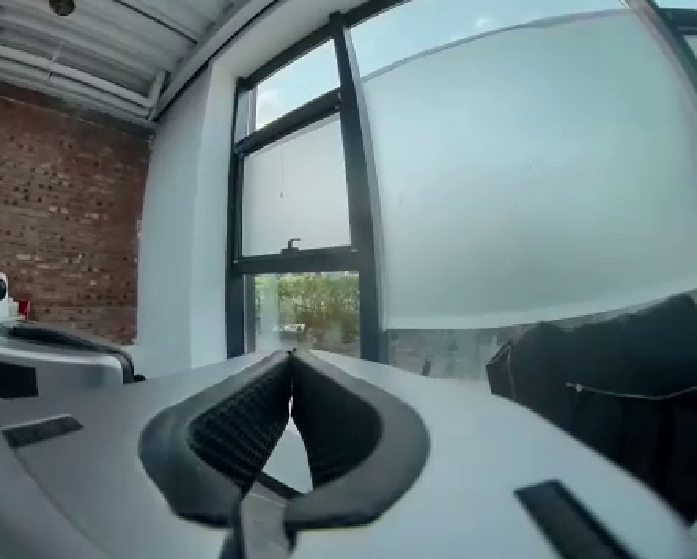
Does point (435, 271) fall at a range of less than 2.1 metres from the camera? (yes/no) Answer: yes
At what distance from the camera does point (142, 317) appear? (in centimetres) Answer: around 158.2 centimetres
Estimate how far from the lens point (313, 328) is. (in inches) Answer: around 50.0 inches
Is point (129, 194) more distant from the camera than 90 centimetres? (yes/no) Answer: yes
